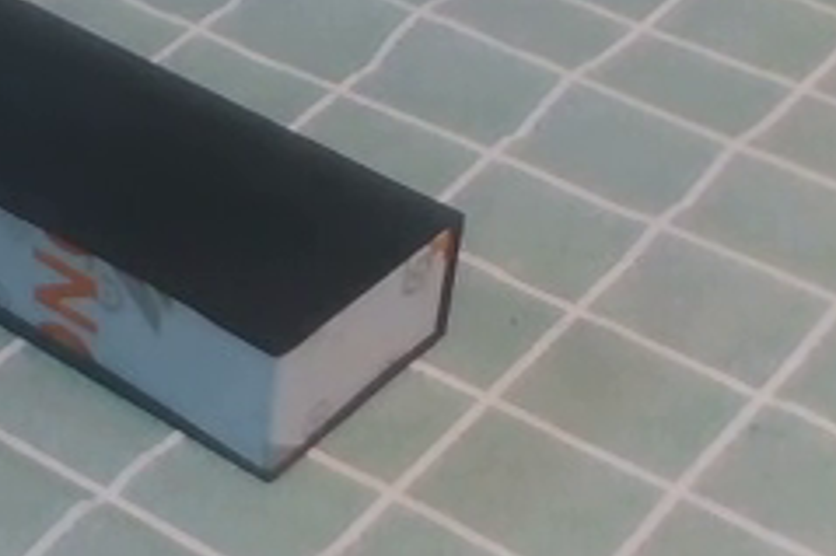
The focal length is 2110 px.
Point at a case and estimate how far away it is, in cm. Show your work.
Location: (103, 183)
Opposite edges: (19, 334), (150, 63)
Span in pixels = √((150 - 19)² + (334 - 63)²) = 301 px
Real span ≈ 7.9 cm
Distance = focal length × real span / span in pixels = 2110 × 7.9 / 301 = 55.4 cm
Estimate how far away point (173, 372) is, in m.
0.49
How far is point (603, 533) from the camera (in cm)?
49.1
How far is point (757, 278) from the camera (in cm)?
56.5
